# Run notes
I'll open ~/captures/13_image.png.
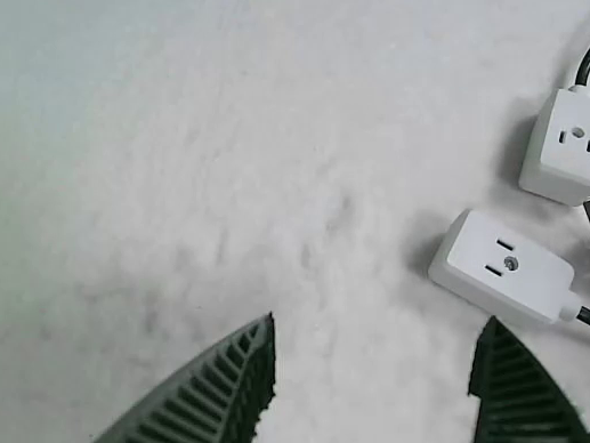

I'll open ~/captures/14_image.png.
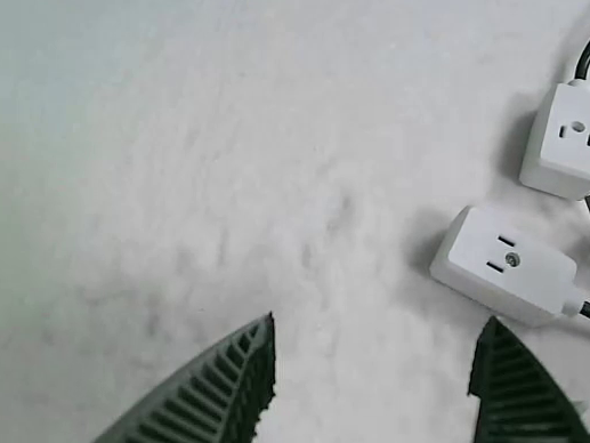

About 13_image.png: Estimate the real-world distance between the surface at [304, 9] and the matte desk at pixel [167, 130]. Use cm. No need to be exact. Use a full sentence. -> Measured in 3D, the distance from the surface at [304, 9] to the matte desk at pixel [167, 130] is 10 cm.
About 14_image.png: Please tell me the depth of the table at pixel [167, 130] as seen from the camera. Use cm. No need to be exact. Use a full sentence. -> Judging by eye, the table at pixel [167, 130] is 25 cm from the camera.
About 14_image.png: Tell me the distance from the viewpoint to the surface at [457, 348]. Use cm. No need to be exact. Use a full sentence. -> The surface at [457, 348] is at a depth of 20 cm.
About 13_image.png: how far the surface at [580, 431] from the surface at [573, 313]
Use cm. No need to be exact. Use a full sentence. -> The actual distance between the surface at [580, 431] and the surface at [573, 313] is close to 13 cm.
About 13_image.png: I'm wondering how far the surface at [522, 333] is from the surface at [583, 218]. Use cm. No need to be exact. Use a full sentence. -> The real-world distance between the surface at [583, 218] and the surface at [522, 333] is approximately 6 cm.
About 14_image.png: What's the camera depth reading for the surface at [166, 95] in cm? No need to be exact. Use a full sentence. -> The z-distance from the camera to the surface at [166, 95] is 26 cm.
